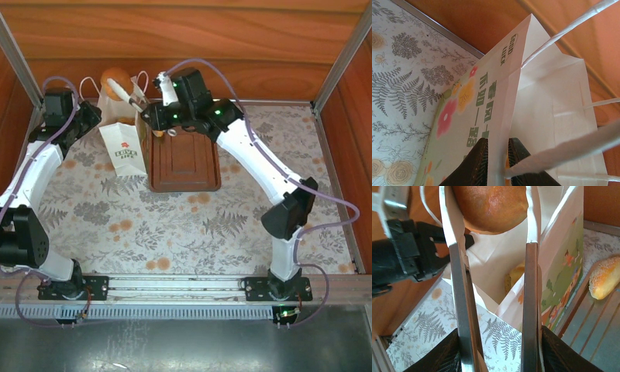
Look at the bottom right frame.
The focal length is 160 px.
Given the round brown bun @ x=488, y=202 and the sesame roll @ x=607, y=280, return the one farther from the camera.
The sesame roll
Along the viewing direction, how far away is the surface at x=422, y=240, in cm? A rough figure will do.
About 19 centimetres
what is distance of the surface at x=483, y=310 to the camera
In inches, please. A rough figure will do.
About 19 inches
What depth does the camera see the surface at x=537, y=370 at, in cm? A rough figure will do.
About 7 centimetres
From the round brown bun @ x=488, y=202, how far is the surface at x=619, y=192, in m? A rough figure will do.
About 0.42 metres
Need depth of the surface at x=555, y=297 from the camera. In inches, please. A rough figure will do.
About 12 inches
